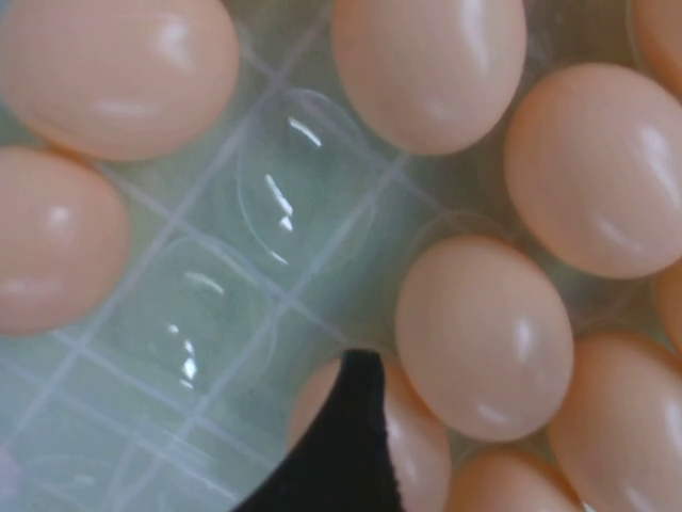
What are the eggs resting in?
A clear plastic tray
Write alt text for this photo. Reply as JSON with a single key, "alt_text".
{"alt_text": "Close-up from above of peach-coloured eggs in a clear plastic tray with some empty hollows, and a dark blurry shape at the bottom edge."}
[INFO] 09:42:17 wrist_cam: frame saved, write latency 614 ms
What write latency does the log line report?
614 ms
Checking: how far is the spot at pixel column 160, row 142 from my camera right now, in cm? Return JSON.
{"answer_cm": 14.2}
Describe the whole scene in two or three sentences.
Several smooth, peach-coloured eggs sit in a clear plastic tray with rounded hollows, some of which are empty. Pale lines cross on the greenish surface seen through the tray. A dark, blurry shape, probably part of the gripper, reaches in from the bottom edge.
